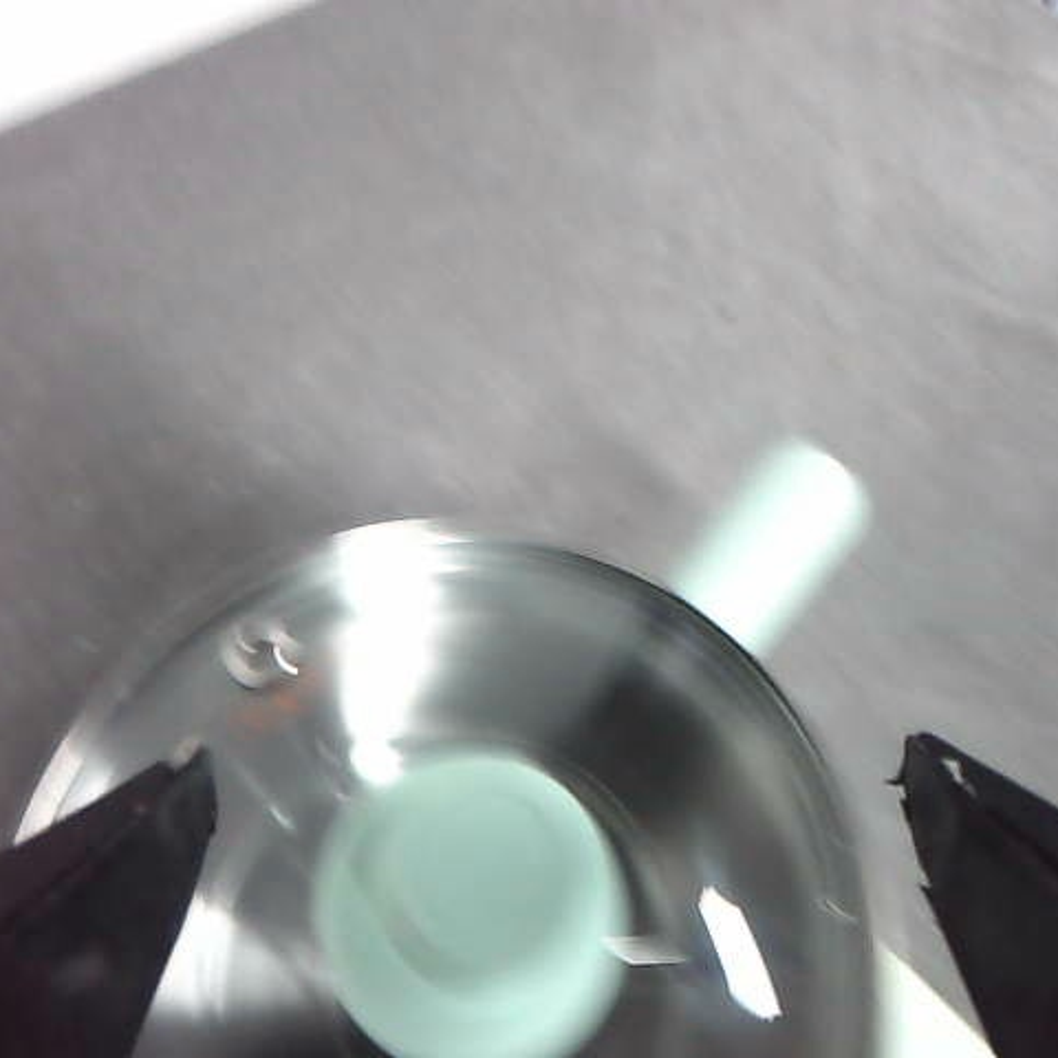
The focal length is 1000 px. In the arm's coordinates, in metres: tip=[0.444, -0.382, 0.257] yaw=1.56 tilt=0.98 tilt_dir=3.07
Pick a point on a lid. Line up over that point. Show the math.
Lid: at (481, 818)
Going straight down, the gripper lands at: (542, 876)
Error right in the picture ~ -0.010 m
Error up in the picture ~ 0.009 m
Picture right, in the arm's axes = (cos(yaw), sin(yaw)) = (cos(1.56), sin(1.56)) = (0.011, 1.000)
Picture up, in the arm's axes = (-sin(yaw), cos(yaw)) = (-1.000, 0.011)
Move = error right * picture right + error up * picture up = -0.010 * (0.011, 1.000) + 0.009 * (-1.000, 0.011) = (-0.009, -0.010) m
Goal = tip + move = (0.444, -0.382) + (-0.009, -0.010) = (0.435, -0.392) m
Length of the move = sqrt((-0.009)**2 + (-0.010)**2) = 0.013 m
Lined up already (within 0.02 m)? 0.013 < 0.02, so yes
